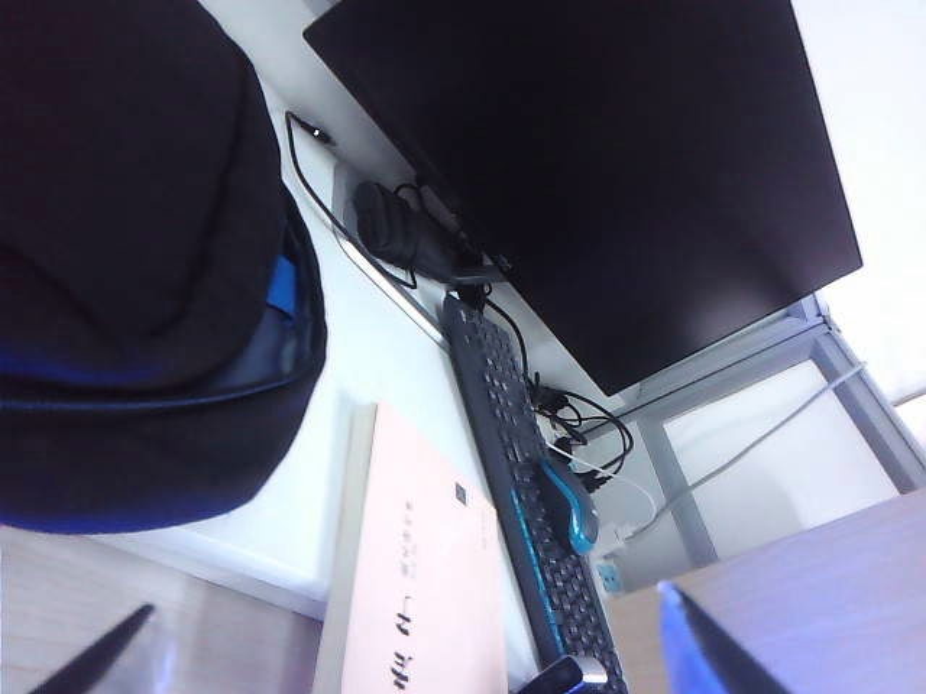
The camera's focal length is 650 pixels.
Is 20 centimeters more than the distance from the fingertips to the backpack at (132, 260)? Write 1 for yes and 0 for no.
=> 1
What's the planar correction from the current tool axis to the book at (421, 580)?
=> left by 2.6 centimeters, down by 24.2 centimeters
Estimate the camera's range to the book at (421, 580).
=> 40.5 centimeters
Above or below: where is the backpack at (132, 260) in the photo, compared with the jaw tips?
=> above
